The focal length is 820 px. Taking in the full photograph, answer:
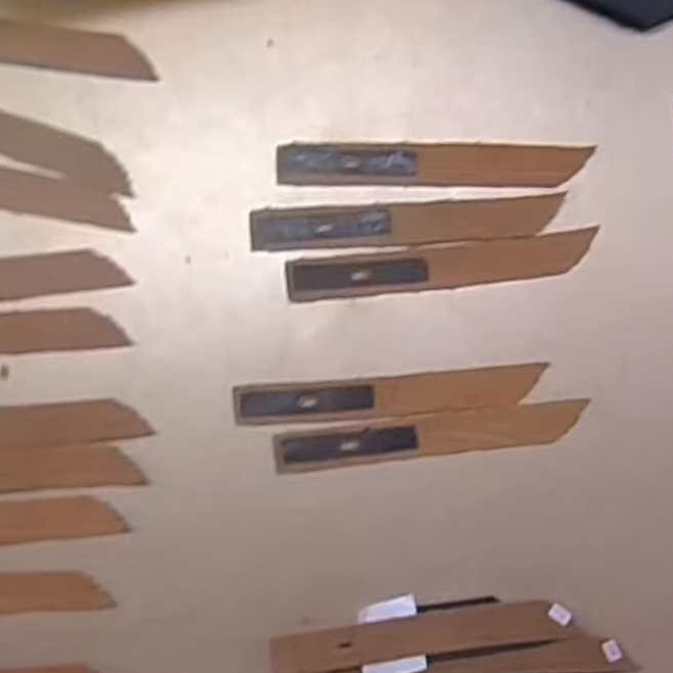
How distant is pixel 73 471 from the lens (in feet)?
1.116

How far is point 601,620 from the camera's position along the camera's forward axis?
315mm

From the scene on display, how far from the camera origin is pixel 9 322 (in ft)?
1.143

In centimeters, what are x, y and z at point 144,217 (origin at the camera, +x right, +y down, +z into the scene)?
(-7.5, -4.6, 34.9)

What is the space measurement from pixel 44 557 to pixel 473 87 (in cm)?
25.7

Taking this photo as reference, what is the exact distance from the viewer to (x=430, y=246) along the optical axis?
337 millimetres

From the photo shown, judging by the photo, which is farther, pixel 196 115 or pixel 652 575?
pixel 196 115

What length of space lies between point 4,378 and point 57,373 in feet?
0.069

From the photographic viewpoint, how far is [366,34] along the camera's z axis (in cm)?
34.9

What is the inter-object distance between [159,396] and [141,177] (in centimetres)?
8.8

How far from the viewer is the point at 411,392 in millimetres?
332

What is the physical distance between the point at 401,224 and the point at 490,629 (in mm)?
170

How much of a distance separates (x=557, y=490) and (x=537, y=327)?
6.8cm

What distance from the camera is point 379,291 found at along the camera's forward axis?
1.108ft

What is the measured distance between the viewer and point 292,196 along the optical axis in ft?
1.127

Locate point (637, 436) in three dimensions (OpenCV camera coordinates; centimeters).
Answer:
(12.5, 4.2, 32.3)

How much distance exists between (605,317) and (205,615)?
8.04 inches

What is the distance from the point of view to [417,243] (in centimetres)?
33.8

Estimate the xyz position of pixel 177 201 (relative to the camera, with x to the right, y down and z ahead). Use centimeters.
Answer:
(-6.2, -5.2, 34.9)
